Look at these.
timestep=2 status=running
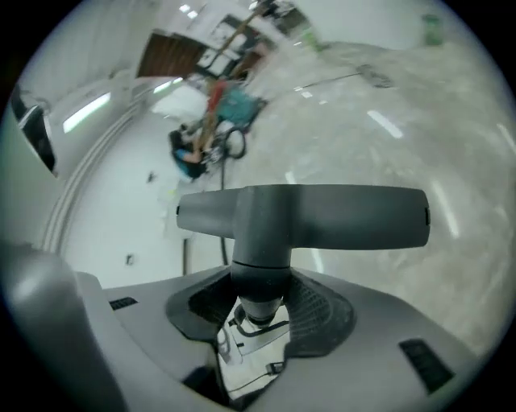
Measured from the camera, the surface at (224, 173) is 44.6 in away.
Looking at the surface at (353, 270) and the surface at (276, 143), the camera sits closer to the surface at (353, 270).
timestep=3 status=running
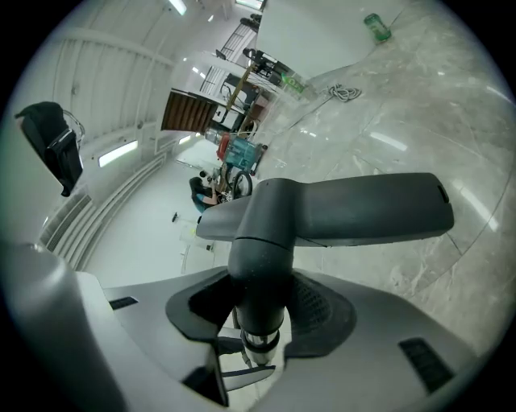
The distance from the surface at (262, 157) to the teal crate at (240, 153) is 8.3 in.
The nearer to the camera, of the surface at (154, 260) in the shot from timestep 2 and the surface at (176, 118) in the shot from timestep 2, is the surface at (154, 260) in the shot from timestep 2.
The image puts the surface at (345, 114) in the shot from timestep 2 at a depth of 14.6 in.
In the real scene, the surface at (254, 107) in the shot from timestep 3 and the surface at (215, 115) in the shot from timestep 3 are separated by 57.8 in, point to point.
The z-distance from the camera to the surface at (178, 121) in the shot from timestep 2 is 118.9 in.
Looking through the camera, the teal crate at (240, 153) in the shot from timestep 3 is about 42.5 in away.
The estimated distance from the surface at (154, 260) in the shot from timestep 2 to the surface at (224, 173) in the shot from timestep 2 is 77.4 in.
